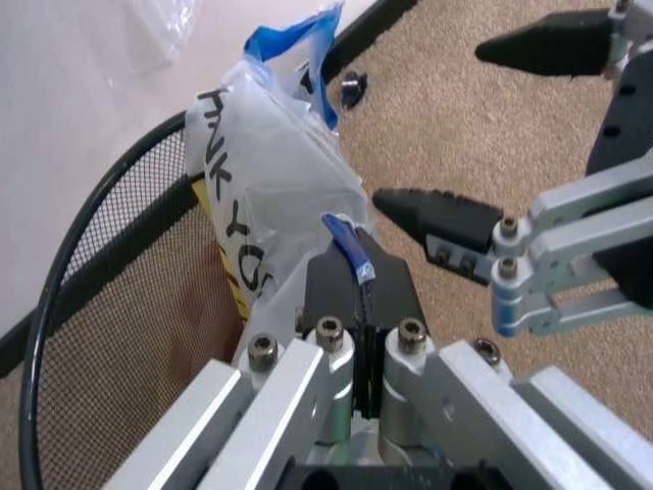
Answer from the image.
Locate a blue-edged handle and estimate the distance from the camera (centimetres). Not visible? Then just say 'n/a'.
(x=347, y=250), 11.9 cm
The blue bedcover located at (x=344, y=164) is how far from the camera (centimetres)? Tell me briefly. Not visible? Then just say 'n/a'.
n/a
